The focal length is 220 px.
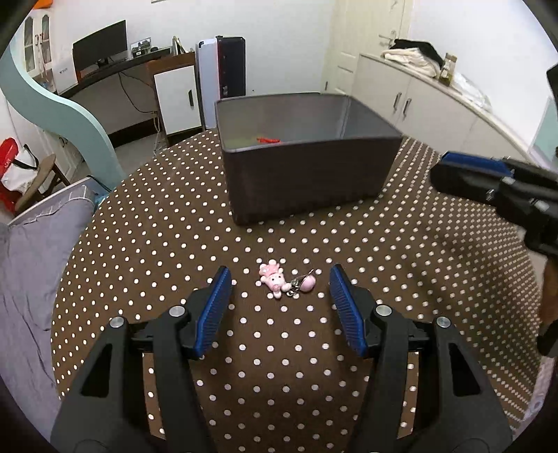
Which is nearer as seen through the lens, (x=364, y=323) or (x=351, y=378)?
(x=364, y=323)

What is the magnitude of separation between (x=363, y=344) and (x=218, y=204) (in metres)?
0.150

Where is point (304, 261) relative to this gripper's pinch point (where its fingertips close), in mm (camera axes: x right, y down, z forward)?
(17, -3, 16)

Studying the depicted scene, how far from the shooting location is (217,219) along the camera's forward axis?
16.6 cm

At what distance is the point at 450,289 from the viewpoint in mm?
128

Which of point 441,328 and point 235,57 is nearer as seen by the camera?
point 441,328

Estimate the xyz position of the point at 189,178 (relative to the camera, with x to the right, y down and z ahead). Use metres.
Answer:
(-0.089, -0.037, 0.196)

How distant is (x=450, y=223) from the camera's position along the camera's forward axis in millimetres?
175

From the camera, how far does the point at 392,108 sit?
912 millimetres

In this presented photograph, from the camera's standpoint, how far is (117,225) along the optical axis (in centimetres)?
15.4

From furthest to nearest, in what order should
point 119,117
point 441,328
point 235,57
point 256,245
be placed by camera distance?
point 119,117
point 235,57
point 256,245
point 441,328

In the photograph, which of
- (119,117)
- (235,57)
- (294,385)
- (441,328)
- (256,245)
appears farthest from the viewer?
(119,117)

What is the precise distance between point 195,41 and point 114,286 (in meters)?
1.980

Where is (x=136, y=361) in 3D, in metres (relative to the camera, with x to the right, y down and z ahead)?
(-0.053, 0.054, 0.052)

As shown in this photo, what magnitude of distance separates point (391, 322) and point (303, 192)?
0.361ft

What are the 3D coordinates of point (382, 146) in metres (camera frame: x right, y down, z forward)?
(0.078, -0.052, 0.144)

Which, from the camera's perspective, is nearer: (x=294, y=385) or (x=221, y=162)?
(x=294, y=385)

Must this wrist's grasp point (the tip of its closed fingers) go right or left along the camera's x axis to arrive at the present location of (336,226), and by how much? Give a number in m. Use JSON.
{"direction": "right", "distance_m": 0.045}

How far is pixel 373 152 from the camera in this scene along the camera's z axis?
14.6 centimetres

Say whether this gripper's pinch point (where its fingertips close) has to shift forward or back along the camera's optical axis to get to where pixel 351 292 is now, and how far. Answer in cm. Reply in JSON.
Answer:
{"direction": "back", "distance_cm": 4.2}

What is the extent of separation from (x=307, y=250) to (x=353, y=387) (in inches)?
3.94

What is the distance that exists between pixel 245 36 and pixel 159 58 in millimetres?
910

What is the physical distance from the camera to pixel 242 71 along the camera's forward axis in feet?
4.121

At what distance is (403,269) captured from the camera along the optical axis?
14.2 centimetres

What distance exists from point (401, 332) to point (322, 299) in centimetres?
7.1

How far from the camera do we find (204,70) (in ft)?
3.700

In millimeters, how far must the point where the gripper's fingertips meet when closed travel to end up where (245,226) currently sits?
49
